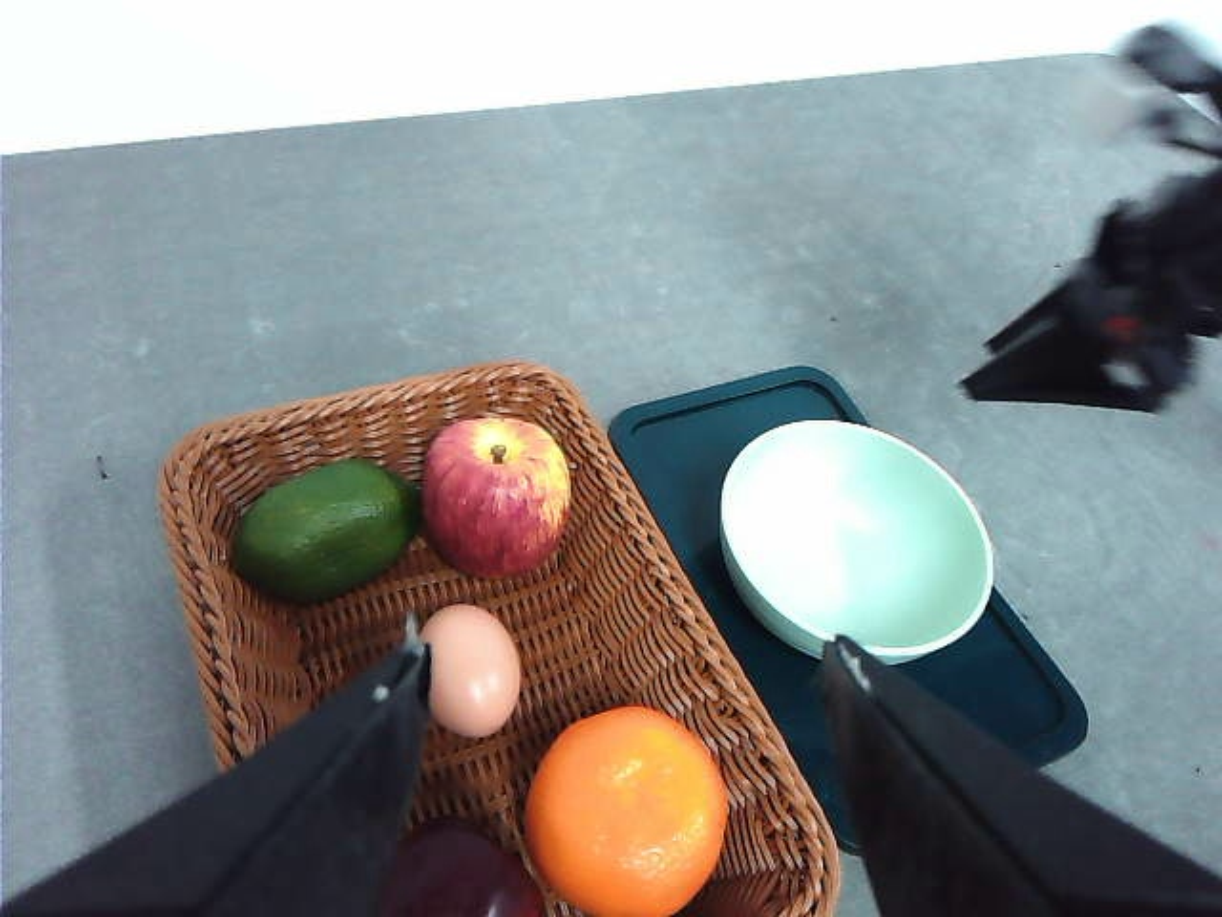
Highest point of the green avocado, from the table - 68 millimeters.
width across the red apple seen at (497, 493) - 67 millimeters.
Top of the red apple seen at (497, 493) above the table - 83 millimeters.
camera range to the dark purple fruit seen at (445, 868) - 298 millimeters.
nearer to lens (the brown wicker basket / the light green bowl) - The brown wicker basket.
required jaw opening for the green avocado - 56 millimeters.
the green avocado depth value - 380 millimeters.
